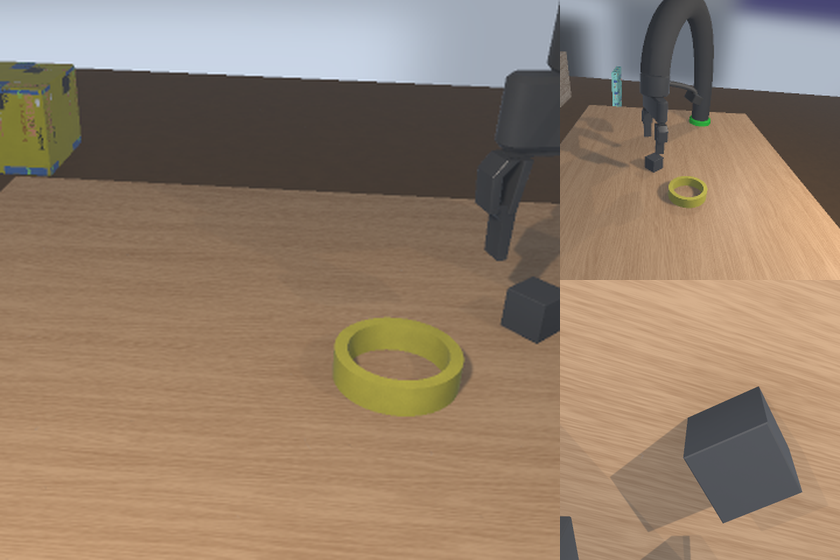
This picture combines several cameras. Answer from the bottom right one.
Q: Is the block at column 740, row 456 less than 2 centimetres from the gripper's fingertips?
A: No.
